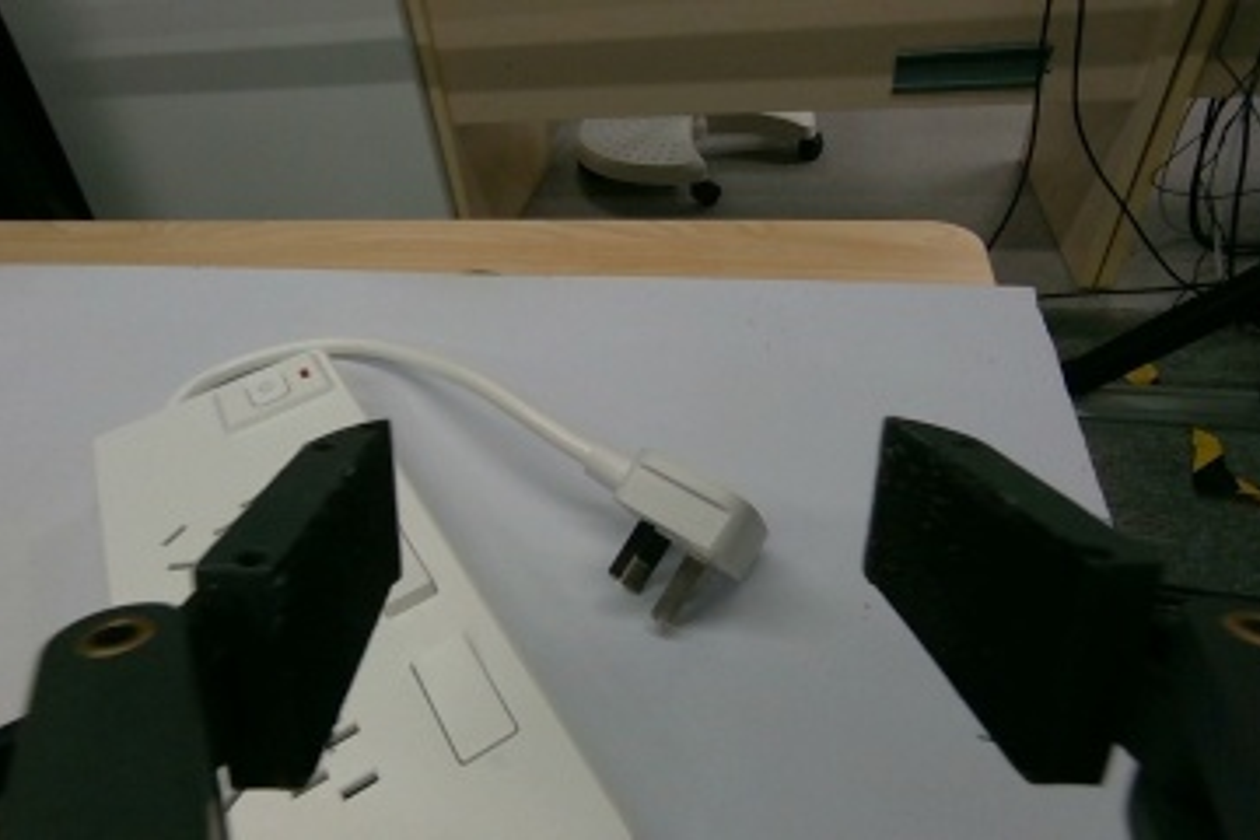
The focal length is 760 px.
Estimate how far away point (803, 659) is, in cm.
19.1
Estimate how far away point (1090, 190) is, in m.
1.25
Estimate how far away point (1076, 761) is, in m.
0.07
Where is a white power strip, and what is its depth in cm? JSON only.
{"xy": [453, 761], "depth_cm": 15.7}
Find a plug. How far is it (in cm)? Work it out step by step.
Pixel: (698, 519)
Endpoints: (623, 477), (711, 572)
Apparent size = sqrt((711 - 623)^2 + (572 - 477)^2) = 129 px
Real size: about 3.3 cm
Distance = focal length * real size / apparent size = 760 * 3.3 / 129 = 19.4 cm
